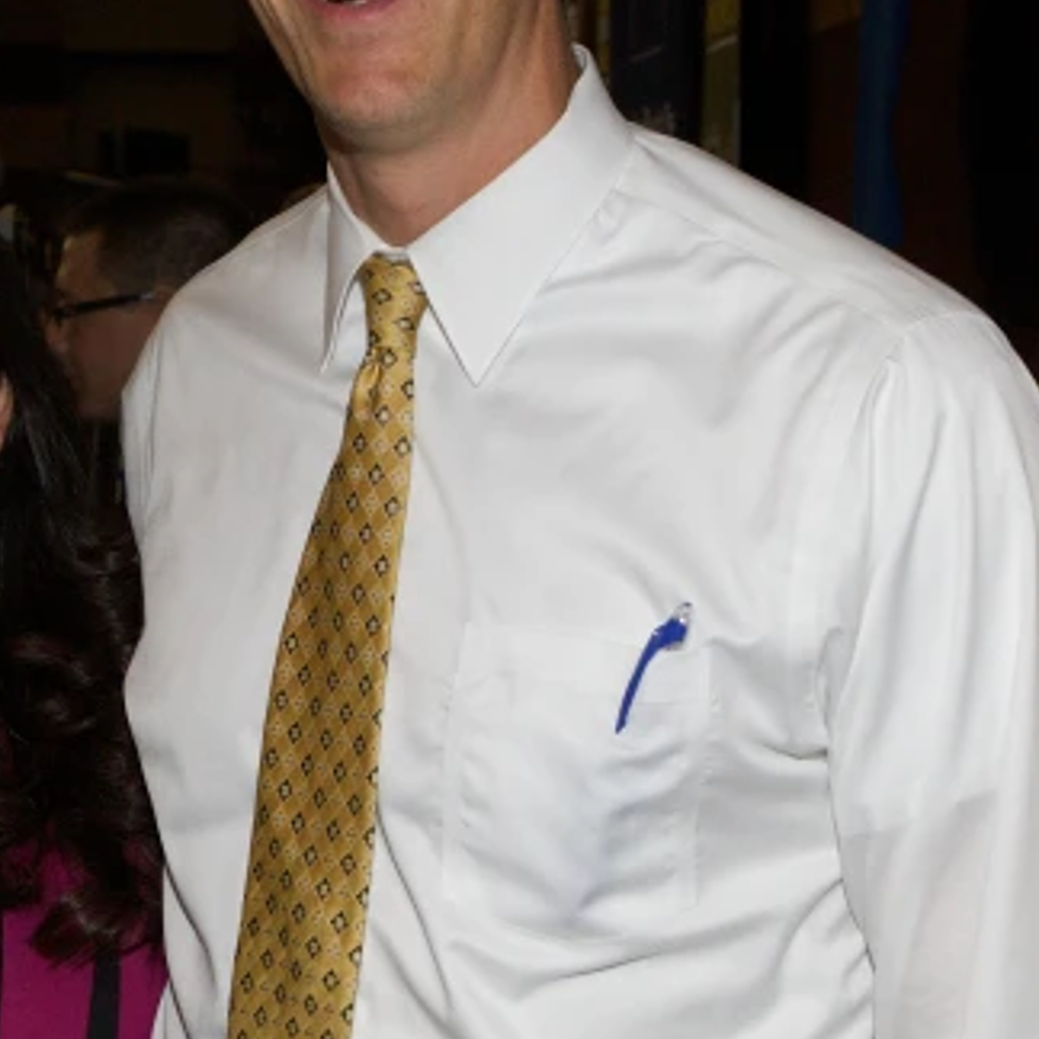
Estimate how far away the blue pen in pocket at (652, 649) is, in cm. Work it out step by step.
Edge pixels: (691, 610), (614, 721)
Real size ≈ 8.1 cm
Apparent size = sqrt((691 - 614)^2 + (721 - 610)^2) = 135 px
Focal length ≈ 2290 px
Distance from the camera = focal length * real size / apparent size = 2290 * 8.1 / 135 = 137.4 cm
